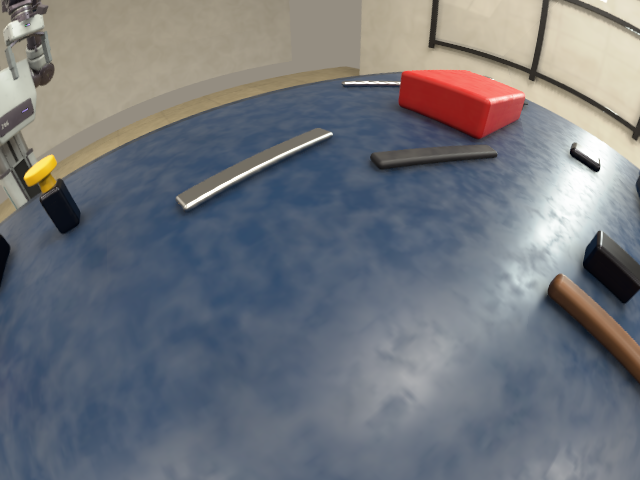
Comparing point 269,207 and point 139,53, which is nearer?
point 269,207

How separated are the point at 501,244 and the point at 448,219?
8.4 cm

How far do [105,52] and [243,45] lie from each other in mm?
3240

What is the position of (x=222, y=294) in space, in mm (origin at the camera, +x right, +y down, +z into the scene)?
(-102, 57, 268)

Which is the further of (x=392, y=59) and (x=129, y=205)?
(x=392, y=59)

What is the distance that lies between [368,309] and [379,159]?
266 millimetres

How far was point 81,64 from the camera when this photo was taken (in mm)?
3083

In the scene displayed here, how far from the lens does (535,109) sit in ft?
2.98

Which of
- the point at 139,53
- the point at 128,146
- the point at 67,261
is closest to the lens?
the point at 67,261

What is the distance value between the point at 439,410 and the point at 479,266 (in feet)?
0.58

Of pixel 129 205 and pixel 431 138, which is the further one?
pixel 431 138

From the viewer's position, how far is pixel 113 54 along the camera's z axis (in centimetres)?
345.0

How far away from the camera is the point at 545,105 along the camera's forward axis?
2106mm

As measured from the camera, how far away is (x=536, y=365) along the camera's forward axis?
193 millimetres

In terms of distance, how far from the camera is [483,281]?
0.27 metres

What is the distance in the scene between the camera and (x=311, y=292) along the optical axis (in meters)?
0.27

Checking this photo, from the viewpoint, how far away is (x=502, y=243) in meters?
0.31

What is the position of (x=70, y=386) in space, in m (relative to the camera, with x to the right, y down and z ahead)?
(-0.269, 0.158, 0.173)

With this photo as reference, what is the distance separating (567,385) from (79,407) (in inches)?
19.79

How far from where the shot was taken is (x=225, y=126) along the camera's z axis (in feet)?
1.94

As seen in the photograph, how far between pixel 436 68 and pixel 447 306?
4.01 m

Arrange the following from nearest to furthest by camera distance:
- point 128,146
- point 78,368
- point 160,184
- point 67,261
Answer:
1. point 78,368
2. point 67,261
3. point 160,184
4. point 128,146

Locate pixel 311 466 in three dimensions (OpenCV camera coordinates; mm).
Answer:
(-6, 171, 155)
